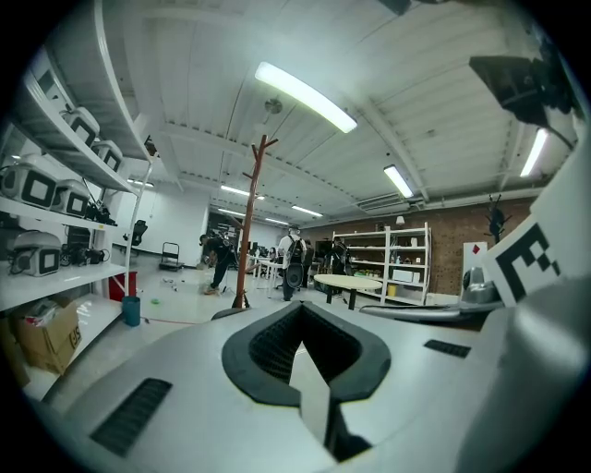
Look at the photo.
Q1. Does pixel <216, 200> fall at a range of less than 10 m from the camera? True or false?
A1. true

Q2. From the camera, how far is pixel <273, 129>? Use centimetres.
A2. 180.7 cm

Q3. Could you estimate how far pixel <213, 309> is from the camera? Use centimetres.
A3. 179.6 cm

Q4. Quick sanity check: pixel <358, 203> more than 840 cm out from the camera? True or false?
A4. false

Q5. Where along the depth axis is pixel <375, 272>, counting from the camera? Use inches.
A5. 135.9 in

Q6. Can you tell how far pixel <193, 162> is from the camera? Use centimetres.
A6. 265.2 cm

